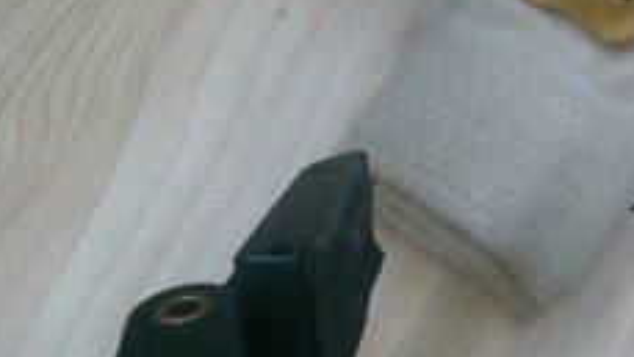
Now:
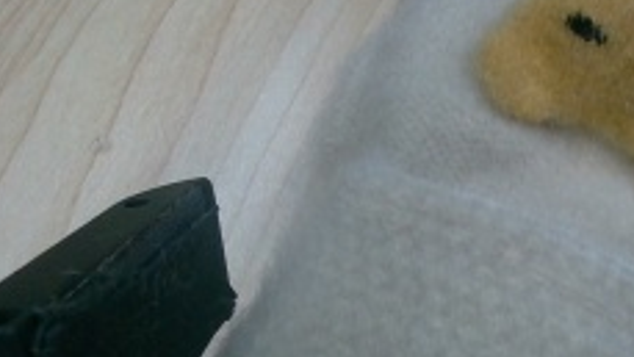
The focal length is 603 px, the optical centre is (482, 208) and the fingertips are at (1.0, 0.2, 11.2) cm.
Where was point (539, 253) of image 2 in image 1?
[532, 64]
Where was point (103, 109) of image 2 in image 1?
out of view
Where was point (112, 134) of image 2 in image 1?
[287, 7]
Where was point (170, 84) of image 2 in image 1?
out of view
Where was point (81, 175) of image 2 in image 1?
[270, 28]
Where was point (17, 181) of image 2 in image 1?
[235, 27]
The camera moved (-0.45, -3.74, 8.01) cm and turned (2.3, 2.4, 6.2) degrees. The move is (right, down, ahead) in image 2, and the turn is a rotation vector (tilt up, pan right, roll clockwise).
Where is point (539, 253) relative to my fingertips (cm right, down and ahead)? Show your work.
Same point in image 1: (532, 64)
Lens distortion: small
Corrected for the turn = (532, 64) rotated by (-2.3, -2.4, -6.2) degrees = (492, 86)
Disparity in y = 86 - 253 = -167 px
Pixels from centre = 86 - 208 = -122 px
Depth = (focal length * move down - pixels from centre * move ahead) / disparity = (603 * (-3.74) - (-122) * 8.01) / (-167) = (-2255.22 - (-977.22)) / (-167) = -1278 / (-167) = 7.7 cm
Right of the camera = (x - centre x) * depth / focal length = (539 - 482) * 7.7 / 603 = 0.7 cm
Down from the camera = (y - centre y) * depth / focal length = (253 - 208) * 7.7 / 603 = 0.6 cm
Offset = (right, down, depth) - fingertips = (0.7, 0.6, 7.7) - (1.0, 0.2, 11.2) = (-0.3, 0.4, -3.5) cm
Between the fingers? maybe
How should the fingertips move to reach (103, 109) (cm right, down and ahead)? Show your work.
Same point in image 1: out of view, so can't triangulate
Estimated depth: about 12.7 cm
Right of the camera = (x - centre x) * depth / focal length = (103 - 482) * 12.7 / 603 = -8.0 cm
Down from the camera = (y - centre y) * depth / focal length = (109 - 208) * 12.7 / 603 = -2.1 cm
Offset = (right, down, depth) - fingertips = (-8.0, -2.1, 12.7) - (1.0, 0.2, 11.2) = (-9.0, -2.3, 1.5) cm
Between the fingers? no
